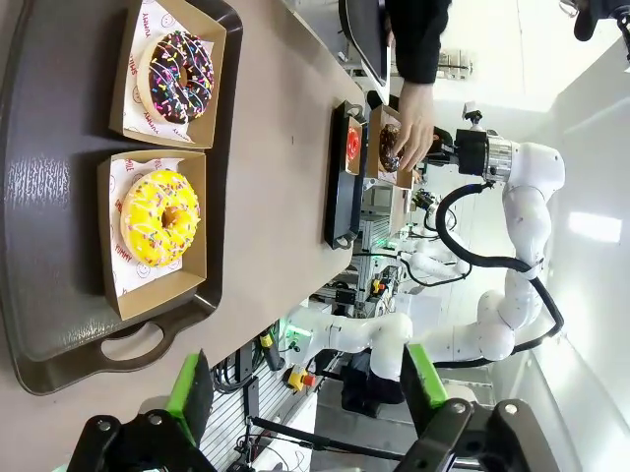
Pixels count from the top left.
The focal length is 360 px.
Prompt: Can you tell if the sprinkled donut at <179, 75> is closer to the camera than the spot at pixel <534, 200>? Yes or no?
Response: yes

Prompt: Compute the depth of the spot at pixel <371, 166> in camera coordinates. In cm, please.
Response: 62.1 cm

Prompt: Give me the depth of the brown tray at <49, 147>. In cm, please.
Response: 22.0 cm

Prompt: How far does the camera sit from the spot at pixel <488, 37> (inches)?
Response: 149.1 in

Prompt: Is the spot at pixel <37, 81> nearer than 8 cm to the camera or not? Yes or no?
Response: no

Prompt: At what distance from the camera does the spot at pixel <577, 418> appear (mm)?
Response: 2196 mm

